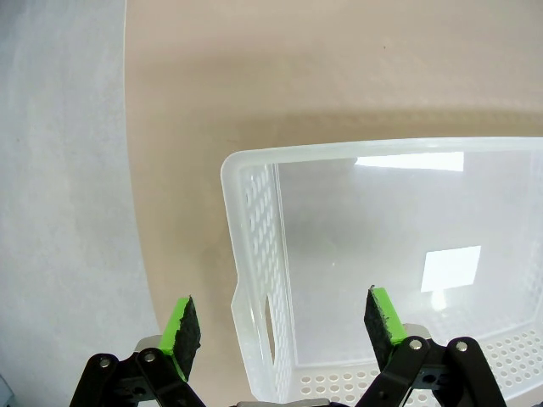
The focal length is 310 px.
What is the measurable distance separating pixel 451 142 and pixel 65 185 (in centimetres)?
128.0

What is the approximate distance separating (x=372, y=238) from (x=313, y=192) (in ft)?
0.174

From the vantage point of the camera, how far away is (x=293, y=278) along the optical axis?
218 millimetres

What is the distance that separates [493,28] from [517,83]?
0.043m

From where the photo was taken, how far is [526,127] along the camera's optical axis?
0.542 feet

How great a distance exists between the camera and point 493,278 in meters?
0.206

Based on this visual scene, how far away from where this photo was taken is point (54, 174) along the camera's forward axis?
101.9 centimetres

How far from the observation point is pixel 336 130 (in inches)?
7.21

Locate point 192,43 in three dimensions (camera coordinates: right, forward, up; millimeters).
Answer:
(-50, 171, 104)

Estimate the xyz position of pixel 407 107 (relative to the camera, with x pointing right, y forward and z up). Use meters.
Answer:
(0.086, 0.174, 0.064)

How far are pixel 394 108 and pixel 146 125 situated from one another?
0.531ft

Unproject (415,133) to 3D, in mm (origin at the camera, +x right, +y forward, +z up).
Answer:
(92, 178, 48)

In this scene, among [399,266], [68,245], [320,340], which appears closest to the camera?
[399,266]

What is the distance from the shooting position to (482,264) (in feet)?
0.666

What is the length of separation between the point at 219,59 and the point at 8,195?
60.39 inches

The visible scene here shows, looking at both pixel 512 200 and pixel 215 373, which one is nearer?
pixel 512 200

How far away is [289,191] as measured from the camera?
7.77 inches

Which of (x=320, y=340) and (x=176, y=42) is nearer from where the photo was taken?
(x=176, y=42)

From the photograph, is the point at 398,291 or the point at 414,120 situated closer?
the point at 414,120

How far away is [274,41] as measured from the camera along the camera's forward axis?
6.60 inches

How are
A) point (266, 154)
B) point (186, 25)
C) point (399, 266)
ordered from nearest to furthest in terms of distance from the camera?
point (266, 154)
point (186, 25)
point (399, 266)

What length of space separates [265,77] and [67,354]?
195.6 cm

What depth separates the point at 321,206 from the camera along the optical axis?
0.652 feet
